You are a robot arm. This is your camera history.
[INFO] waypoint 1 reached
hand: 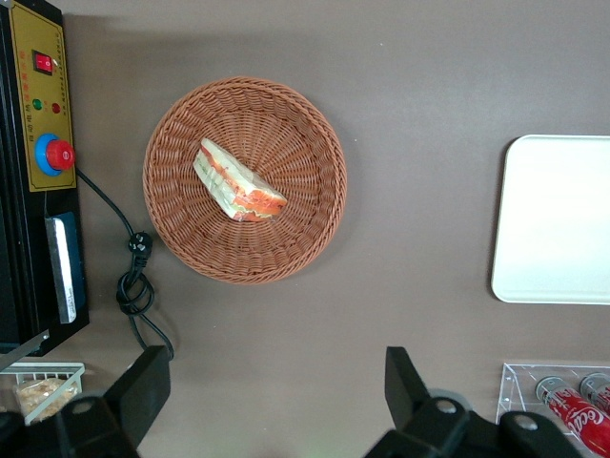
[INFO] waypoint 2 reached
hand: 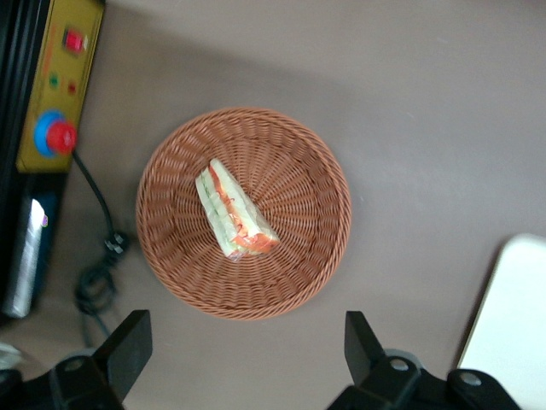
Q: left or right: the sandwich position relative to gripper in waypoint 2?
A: Left
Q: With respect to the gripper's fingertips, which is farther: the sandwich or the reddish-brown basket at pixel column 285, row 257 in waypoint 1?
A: The reddish-brown basket
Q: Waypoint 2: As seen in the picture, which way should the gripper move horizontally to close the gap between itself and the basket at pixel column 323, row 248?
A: Right
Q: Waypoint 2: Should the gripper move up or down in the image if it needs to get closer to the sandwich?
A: Up
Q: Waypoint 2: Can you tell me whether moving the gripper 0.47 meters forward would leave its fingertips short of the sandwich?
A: No
